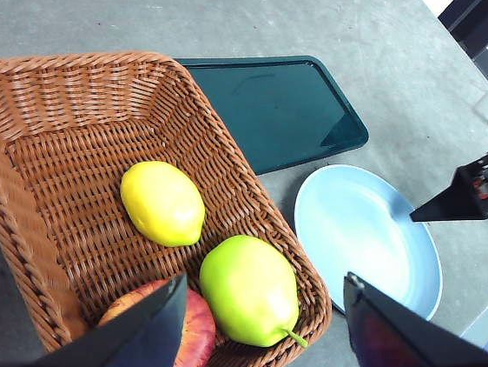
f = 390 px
Q1. Along the approach direction, how far must the gripper still advance to reach the green apple? Answer in a sentence.
A1. The gripper's remaining advance to be level with the green apple is 12.0 cm.

Q2. how far to strafe and how far to raise or lower to aim at the wicker basket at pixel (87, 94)
Answer in a sentence.
A2. Getting the TCP in line with the wicker basket takes 15.6 cm left and 4.2 cm up.

Q3. The wicker basket — how far ahead of the fingertips along the approach axis? Answer in a sentence.
A3. To be level with the wicker basket, the gripper must still advance 24.3 cm.

Q4. Tell me whether the lemon sits left of the fingers.
A4. Yes

Q5. Is the green apple left or right of the gripper, and by how much? Answer in a sentence.
A5. In the left-right direction, the green apple is displaced from the claw by 1.1 cm left.

Q6. How far must you still advance to be level with the lemon? Answer in a sentence.
A6. The fingertips would draw even with the lemon after a forward move of 16.2 cm.

